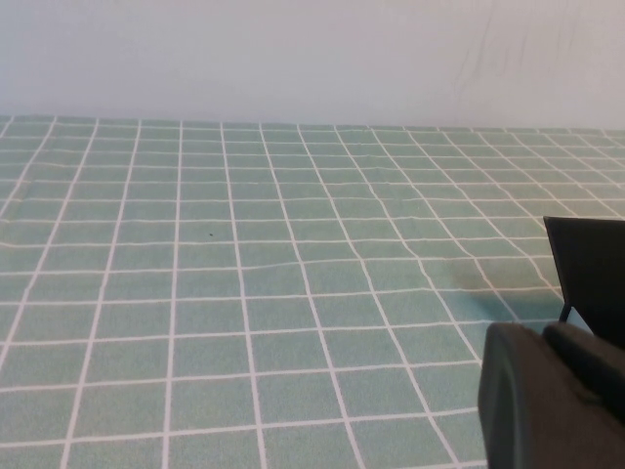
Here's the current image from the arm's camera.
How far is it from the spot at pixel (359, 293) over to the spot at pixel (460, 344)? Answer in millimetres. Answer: approx 80 mm
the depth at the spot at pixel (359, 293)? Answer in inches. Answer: It's about 16.9 in away.
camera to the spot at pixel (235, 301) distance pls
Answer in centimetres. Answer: Close to 40.9 cm.
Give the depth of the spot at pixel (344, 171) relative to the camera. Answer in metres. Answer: Estimated at 0.626 m.
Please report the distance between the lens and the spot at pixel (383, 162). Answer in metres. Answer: That's 0.659 m.
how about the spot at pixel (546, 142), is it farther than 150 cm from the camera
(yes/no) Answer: no
